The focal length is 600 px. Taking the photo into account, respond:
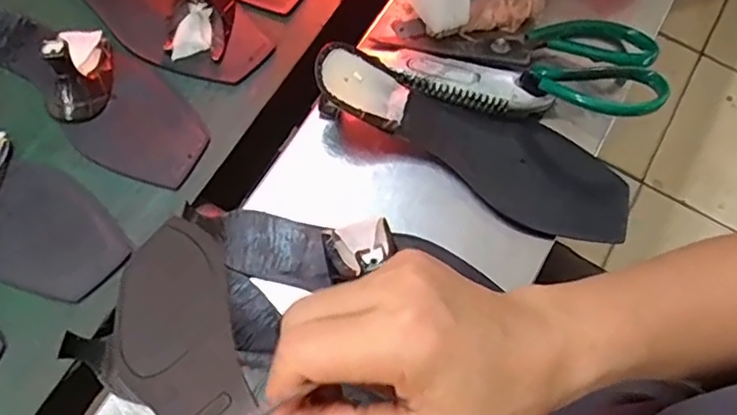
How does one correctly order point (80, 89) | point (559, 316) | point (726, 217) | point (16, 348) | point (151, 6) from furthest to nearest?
point (726, 217) → point (151, 6) → point (80, 89) → point (16, 348) → point (559, 316)

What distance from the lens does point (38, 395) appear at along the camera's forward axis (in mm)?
385

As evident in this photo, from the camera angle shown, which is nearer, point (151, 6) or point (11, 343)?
point (11, 343)

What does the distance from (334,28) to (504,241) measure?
40.7 cm

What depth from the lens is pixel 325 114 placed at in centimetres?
44.3

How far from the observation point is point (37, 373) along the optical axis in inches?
15.24

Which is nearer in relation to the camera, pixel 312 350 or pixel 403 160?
pixel 312 350

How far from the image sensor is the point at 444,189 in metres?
0.423

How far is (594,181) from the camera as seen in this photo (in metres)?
0.431

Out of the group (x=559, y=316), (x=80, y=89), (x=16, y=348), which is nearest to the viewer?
(x=559, y=316)

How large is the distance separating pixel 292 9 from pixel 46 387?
331 millimetres

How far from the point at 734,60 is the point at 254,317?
1.543 metres

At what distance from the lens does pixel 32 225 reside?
1.374 ft

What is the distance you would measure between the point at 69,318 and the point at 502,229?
300mm

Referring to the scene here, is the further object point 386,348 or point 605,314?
point 605,314

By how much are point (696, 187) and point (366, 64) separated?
1.214 meters

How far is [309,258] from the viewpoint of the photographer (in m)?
0.394

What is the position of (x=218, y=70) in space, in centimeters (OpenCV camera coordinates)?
(-11.7, -10.7, 46.5)

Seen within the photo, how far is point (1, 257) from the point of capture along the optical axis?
40.9 centimetres

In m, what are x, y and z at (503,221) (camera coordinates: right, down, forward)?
(0.095, 0.010, 0.419)

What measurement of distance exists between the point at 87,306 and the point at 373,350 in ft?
0.871

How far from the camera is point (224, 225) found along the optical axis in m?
0.397

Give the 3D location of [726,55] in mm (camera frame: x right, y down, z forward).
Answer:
(898, -382, 1494)
